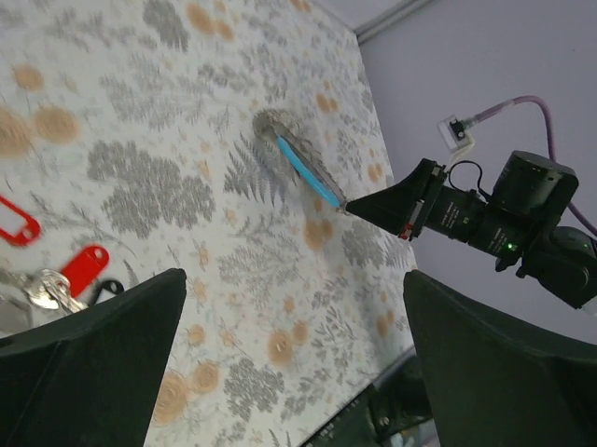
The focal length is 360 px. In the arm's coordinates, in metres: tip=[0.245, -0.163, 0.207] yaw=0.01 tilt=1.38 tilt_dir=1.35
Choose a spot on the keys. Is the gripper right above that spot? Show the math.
Keys: at (56, 279)
Where the gripper would land: (80, 318)
Offset right in the picture ≈ -0.023 m
Offset up in the picture ≈ 0.024 m
Picture right, in the arm's axes = (cos(yaw), sin(yaw)) = (cos(0.01), sin(0.01)) = (1.000, 0.010)
Picture up, in the arm's axes = (-sin(yaw), cos(yaw)) = (-0.010, 1.000)
Move = offset right * picture right + offset up * picture up = -0.023 * (1.000, 0.010) + 0.024 * (-0.010, 1.000) = (-0.023, 0.024) m
New position = tip + move = (0.245, -0.163) + (-0.023, 0.024) = (0.222, -0.139) m
Length of the move = sqrt((-0.023)^2 + 0.024^2) = 0.033 m
Lined up (within 0.02 m)? 0.033 >= 0.02, so no
